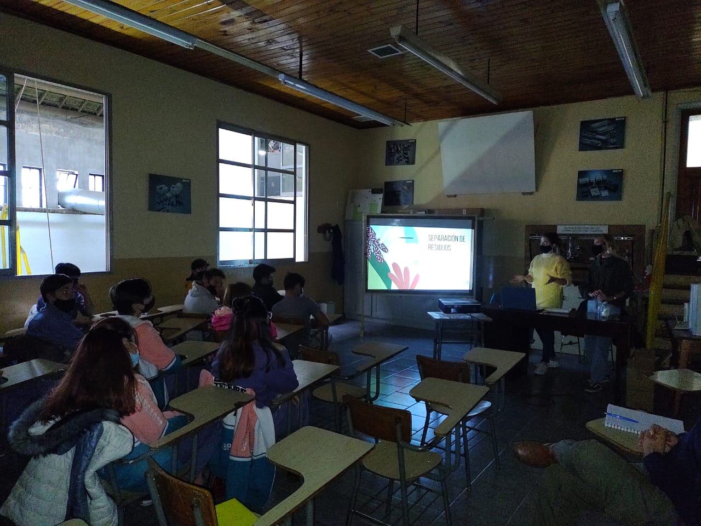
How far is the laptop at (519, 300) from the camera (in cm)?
471.9
